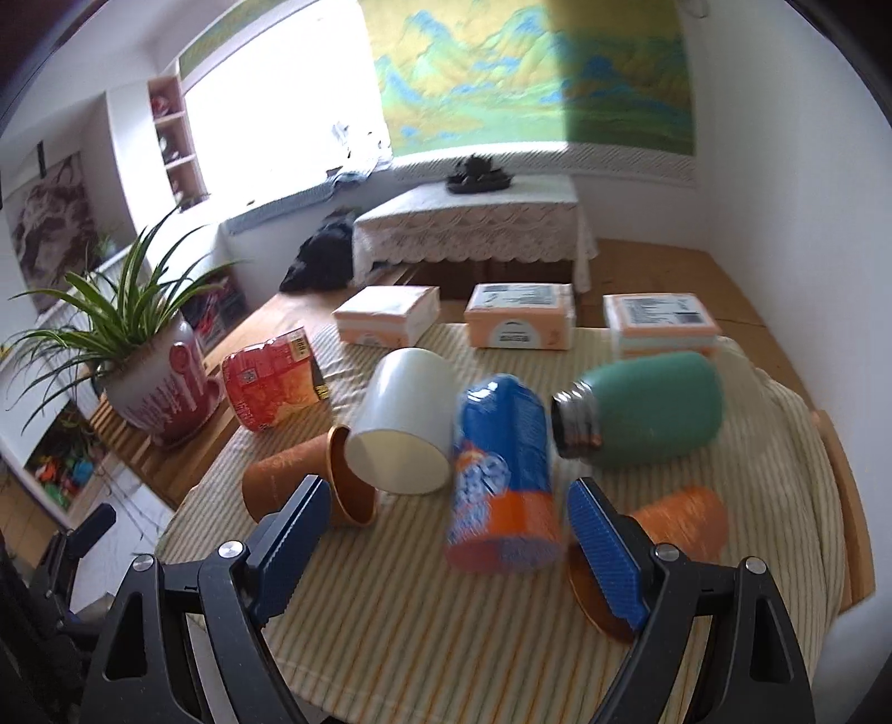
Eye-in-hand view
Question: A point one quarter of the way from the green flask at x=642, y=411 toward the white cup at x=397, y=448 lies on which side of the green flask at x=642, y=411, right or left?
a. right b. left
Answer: b

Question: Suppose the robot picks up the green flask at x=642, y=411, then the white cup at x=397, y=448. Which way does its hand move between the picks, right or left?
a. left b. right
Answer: a

